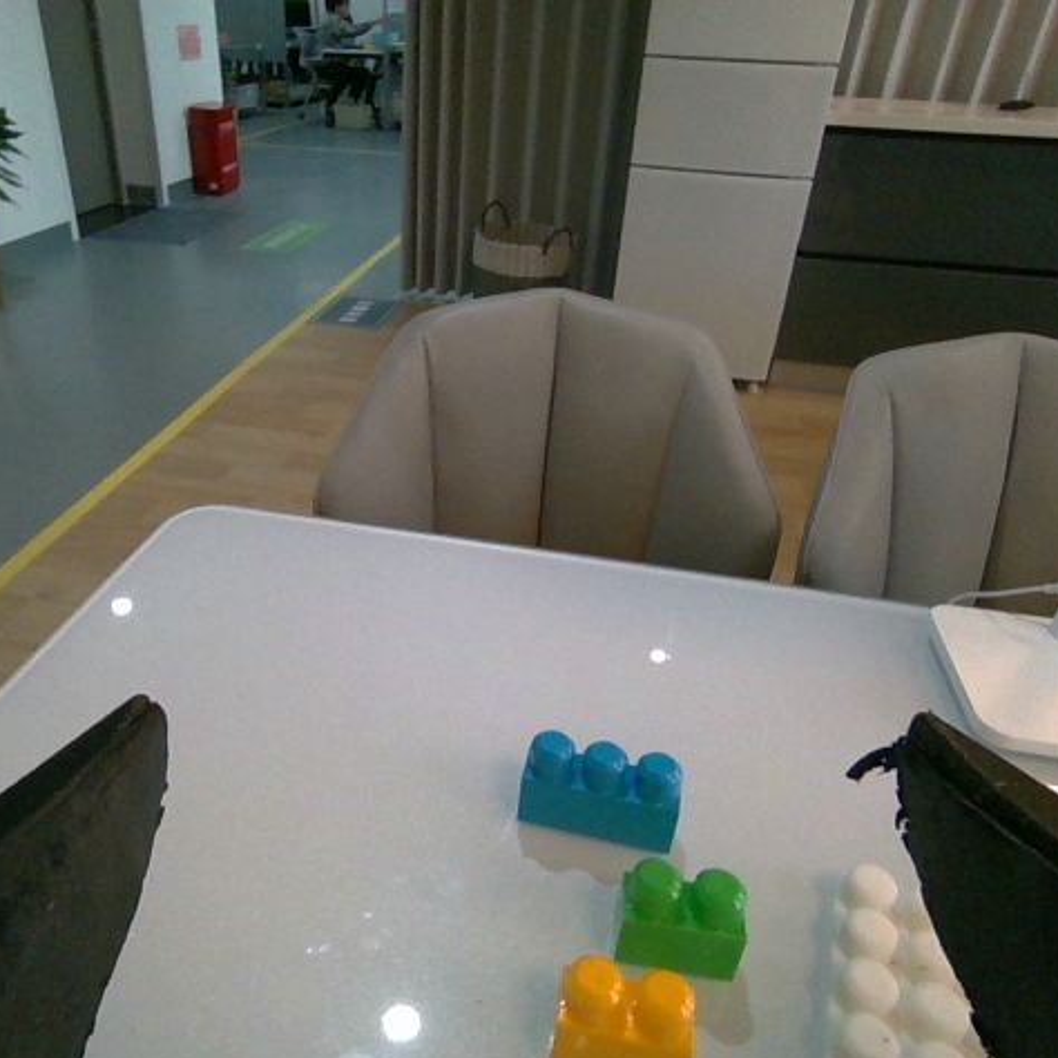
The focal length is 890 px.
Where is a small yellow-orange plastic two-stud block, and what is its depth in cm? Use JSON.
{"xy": [626, 1016], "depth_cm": 39.2}
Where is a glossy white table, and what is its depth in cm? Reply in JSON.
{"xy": [293, 739], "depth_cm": 61.6}
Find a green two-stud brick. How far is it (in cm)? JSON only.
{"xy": [686, 916], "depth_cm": 44.7}
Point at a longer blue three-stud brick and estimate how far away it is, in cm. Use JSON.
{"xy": [601, 786], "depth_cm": 51.6}
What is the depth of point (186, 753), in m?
0.60
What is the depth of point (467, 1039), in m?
0.43
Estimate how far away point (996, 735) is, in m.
0.64
